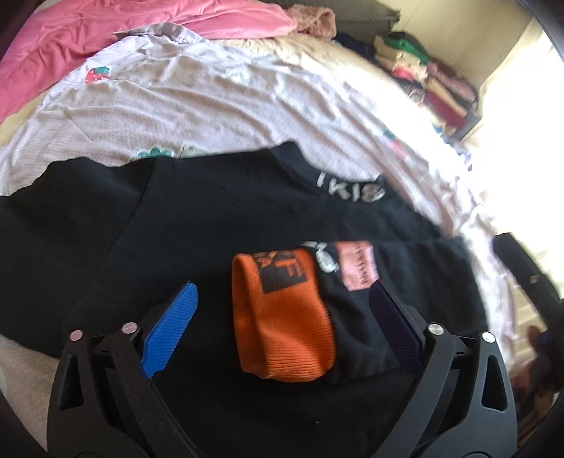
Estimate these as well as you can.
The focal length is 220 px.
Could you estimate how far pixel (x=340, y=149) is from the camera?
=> Somewhere near 10.6 inches.
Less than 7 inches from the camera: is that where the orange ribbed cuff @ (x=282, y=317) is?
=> Yes
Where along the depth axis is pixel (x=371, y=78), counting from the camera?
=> About 30.3 inches.
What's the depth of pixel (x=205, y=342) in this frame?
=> The depth is 4.3 inches.
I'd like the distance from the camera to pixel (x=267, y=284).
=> About 4.5 inches.
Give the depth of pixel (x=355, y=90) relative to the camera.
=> I'd say 16.8 inches.
